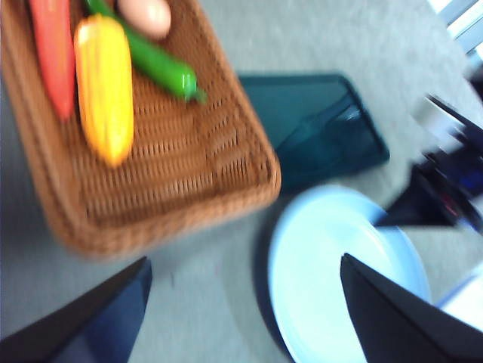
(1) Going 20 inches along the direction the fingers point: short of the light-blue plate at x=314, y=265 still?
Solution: no
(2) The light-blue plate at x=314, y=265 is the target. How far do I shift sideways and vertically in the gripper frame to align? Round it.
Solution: right by 3 inches and down by 6 inches
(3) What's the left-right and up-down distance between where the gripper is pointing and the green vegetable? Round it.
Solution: left by 4 inches and up by 2 inches
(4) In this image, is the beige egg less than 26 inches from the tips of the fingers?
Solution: yes
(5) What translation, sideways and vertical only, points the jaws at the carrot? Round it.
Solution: left by 6 inches and up by 3 inches
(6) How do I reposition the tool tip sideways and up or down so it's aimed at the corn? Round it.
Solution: left by 5 inches and up by 2 inches
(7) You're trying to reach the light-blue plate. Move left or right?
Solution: right
